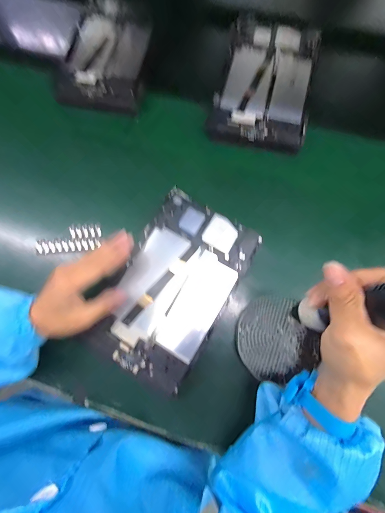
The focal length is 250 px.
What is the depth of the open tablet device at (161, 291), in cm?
34.2
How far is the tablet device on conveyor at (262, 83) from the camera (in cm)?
42.4
